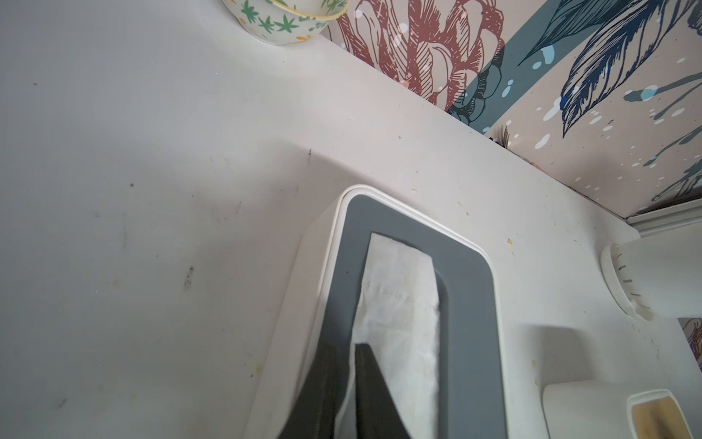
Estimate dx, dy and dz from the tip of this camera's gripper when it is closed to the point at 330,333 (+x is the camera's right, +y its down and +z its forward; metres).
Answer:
(-0.007, -0.005, 0.005)

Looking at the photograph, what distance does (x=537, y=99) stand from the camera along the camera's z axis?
37.1cm

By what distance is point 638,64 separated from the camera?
0.331 metres

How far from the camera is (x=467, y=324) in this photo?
5.46 inches

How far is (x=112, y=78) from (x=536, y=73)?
0.459m

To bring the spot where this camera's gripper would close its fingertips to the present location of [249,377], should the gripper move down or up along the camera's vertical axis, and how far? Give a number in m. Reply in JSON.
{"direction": "down", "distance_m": 0.032}

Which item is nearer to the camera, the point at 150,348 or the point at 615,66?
the point at 150,348

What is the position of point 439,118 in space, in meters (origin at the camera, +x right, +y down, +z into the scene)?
(0.122, -0.118, 0.324)

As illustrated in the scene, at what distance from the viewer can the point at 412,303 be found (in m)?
0.127

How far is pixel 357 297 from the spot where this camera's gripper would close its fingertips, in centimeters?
2.4

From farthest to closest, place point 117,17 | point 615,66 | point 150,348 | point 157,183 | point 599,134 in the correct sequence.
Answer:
point 599,134
point 615,66
point 117,17
point 157,183
point 150,348

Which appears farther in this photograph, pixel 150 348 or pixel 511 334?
pixel 511 334

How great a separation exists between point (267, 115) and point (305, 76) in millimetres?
64

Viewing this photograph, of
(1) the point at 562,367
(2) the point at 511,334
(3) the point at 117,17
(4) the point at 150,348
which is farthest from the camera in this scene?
(1) the point at 562,367

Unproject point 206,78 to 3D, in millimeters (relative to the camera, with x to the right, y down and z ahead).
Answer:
(-104, -94, 183)

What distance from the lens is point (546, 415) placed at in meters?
0.229

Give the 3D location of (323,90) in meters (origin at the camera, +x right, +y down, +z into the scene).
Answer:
(-0.022, -0.112, 0.238)

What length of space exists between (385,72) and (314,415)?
1.154ft

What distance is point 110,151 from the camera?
0.138m

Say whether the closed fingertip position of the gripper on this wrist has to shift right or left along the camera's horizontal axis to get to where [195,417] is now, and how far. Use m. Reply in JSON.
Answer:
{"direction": "left", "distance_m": 0.073}

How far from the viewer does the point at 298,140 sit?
0.203 m

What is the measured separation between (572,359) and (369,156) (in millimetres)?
318

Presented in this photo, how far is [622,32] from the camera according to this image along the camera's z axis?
29.7 centimetres

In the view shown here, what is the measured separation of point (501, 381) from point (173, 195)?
21.3cm

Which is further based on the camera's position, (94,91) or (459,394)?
(94,91)

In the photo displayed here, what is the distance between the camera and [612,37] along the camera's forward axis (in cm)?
30.2

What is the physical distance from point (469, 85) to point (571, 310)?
312mm
